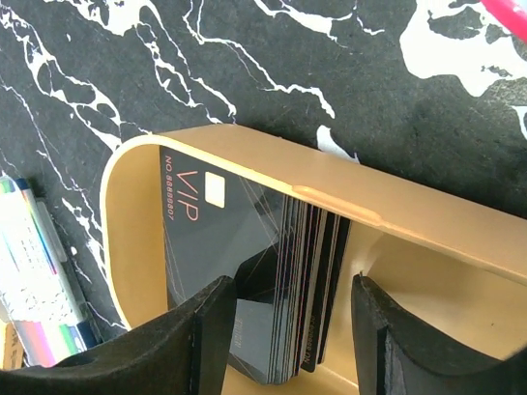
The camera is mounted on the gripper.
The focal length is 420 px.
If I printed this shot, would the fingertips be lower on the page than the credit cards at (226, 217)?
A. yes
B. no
A
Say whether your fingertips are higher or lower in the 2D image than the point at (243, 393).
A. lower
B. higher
B
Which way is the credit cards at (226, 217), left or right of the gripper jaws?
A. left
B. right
A
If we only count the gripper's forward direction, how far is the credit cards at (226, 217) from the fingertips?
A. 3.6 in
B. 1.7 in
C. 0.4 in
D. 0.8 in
C
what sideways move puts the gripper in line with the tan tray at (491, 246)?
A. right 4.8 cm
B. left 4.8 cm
A
